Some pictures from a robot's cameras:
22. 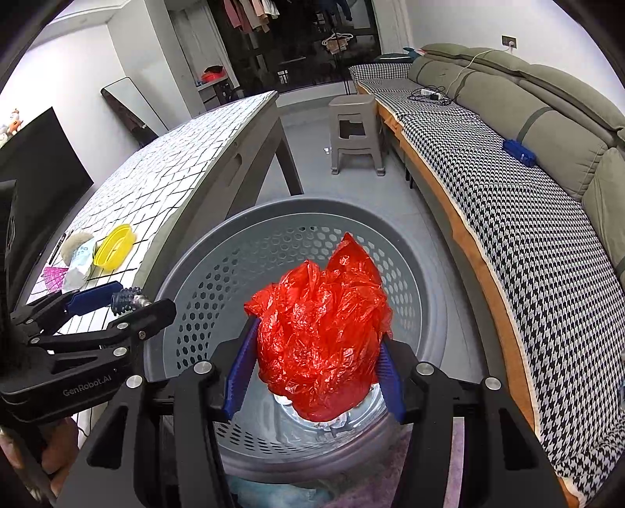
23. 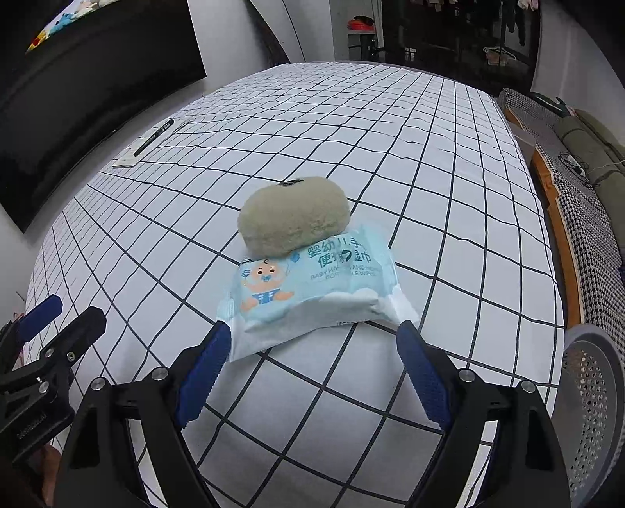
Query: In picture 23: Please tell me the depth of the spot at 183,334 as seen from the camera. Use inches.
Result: Around 5.7 inches.
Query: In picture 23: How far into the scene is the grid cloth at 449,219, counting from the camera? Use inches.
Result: The camera is 7.0 inches from the grid cloth at 449,219.
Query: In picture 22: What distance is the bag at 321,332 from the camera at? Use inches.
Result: Depth: 3.5 inches.
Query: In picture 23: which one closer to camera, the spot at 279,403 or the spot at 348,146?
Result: It looks like the spot at 279,403 is nearer.
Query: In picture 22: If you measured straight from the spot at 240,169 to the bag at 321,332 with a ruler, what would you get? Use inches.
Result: Estimated: 18.0 inches.
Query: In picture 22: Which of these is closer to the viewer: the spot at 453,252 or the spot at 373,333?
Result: The spot at 373,333 is the nearer one.
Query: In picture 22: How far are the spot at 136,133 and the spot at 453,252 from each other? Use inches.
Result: Just about 109.3 inches.
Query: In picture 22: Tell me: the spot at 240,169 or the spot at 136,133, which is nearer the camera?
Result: Going with the spot at 240,169.
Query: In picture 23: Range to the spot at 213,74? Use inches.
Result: 46.2 inches.
